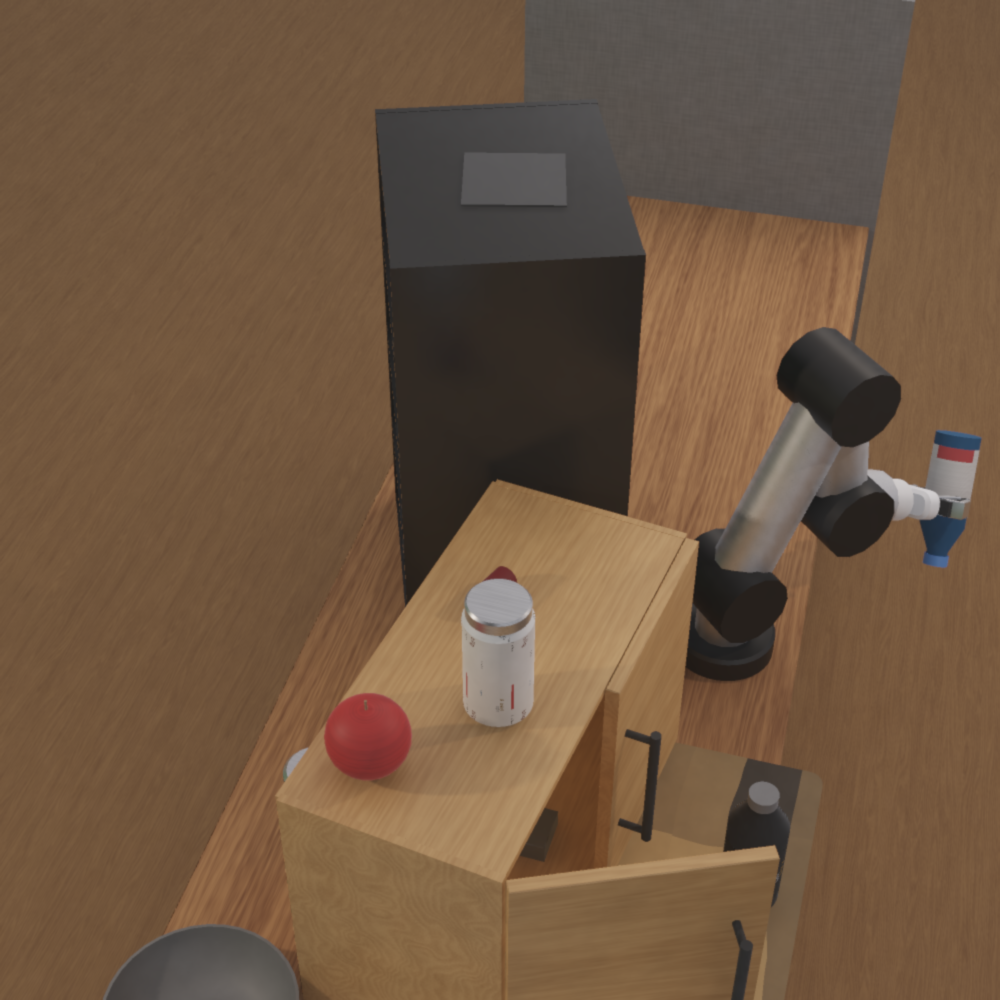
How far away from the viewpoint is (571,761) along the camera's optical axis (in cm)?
181.6

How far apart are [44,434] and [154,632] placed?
64.2cm

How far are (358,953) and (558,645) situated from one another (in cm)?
33.9

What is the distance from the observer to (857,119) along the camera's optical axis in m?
2.584

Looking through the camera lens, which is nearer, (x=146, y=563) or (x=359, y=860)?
(x=359, y=860)

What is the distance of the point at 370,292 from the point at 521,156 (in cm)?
198.7

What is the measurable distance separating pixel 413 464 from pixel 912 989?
46.08 inches

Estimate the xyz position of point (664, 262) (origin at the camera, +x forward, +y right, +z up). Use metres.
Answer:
(2.616, 0.265, 0.382)

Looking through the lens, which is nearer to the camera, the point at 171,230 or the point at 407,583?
the point at 407,583

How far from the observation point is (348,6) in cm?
485.0

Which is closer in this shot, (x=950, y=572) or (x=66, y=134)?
(x=950, y=572)

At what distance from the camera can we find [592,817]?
1.757 metres

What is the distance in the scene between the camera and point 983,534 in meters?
3.063

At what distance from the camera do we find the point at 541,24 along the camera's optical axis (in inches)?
103.03

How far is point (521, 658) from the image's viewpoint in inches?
55.42

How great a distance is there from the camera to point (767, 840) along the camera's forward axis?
1601mm

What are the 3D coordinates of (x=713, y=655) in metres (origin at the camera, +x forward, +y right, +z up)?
(1.905, 0.250, -0.182)
